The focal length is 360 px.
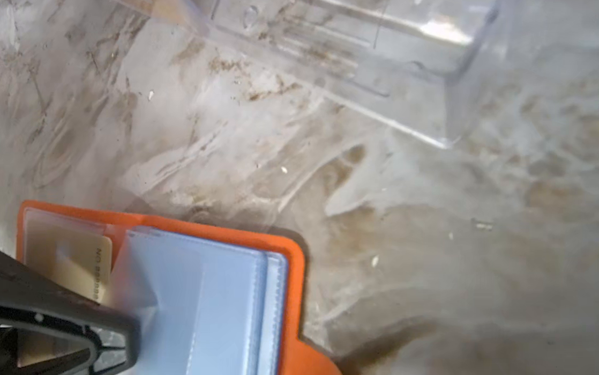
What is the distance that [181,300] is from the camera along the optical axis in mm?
118

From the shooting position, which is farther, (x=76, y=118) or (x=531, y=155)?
(x=76, y=118)

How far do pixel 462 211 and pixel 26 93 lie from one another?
0.804 ft

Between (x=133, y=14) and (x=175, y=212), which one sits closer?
(x=175, y=212)

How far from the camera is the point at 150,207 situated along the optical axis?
150 millimetres

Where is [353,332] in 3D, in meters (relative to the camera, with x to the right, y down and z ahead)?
(0.015, 0.041, 0.107)

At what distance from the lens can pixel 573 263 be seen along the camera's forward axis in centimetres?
8.9

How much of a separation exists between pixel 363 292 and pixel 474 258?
30 millimetres

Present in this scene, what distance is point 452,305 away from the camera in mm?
98

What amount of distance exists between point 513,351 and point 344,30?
0.306 ft

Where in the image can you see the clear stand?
(350,39)

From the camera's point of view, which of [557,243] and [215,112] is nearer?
[557,243]

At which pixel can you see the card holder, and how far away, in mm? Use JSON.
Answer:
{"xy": [296, 313], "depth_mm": 111}

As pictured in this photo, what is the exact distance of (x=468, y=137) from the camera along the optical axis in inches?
3.97

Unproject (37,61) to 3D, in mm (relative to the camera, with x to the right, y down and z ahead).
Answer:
(-158, -71, 204)

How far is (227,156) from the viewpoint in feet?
0.44

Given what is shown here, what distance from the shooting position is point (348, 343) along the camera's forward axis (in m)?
0.11

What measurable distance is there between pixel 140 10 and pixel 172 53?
3.1 cm

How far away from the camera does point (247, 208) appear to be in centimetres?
12.8

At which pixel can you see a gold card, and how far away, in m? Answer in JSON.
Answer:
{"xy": [71, 259], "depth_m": 0.144}
